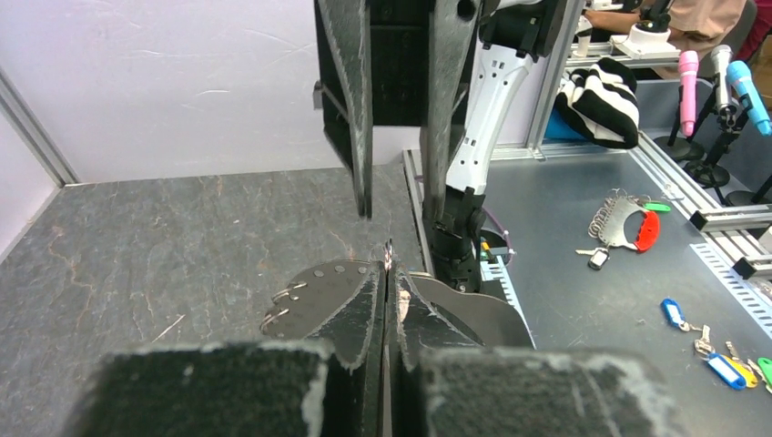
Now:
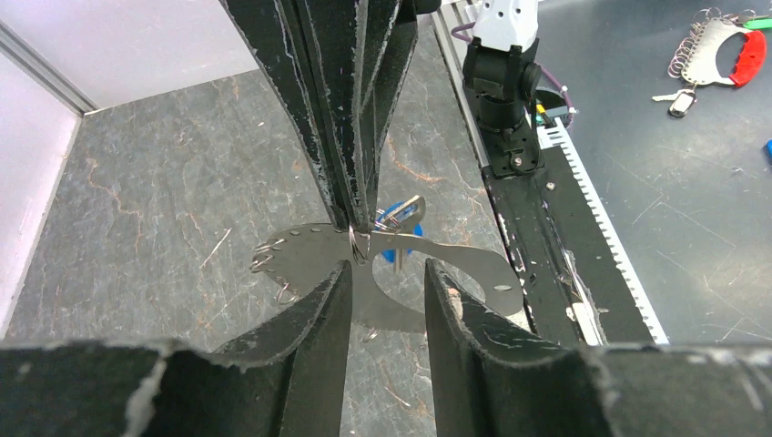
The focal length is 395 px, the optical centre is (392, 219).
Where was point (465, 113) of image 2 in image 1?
[421, 240]
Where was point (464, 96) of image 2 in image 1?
[422, 226]
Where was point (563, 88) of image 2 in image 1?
[505, 232]
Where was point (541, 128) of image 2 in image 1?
[484, 263]
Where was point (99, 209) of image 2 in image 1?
[50, 278]
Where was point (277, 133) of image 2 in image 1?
[250, 232]
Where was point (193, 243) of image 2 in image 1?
[141, 324]
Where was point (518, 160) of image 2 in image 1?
[462, 288]
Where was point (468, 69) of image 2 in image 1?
[429, 201]
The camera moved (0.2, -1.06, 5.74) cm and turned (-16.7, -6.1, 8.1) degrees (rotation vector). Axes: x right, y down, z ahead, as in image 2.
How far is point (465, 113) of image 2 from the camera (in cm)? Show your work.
Match in image 1: (421, 240)
Lens distortion: small
Corrected for the turn = (421, 240) rotated by (16.7, 6.1, -8.1) degrees = (460, 115)
Parallax in x = 460 - 465 = -5 px, too small to triangulate
Depth ≈ 60.4 cm
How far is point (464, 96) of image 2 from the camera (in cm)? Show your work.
Match in image 1: (422, 226)
Lens distortion: small
Corrected for the turn = (422, 226) rotated by (16.7, 6.1, -8.1) degrees = (459, 100)
Parallax in x = 459 - 464 = -5 px, too small to triangulate
Depth ≈ 62.3 cm
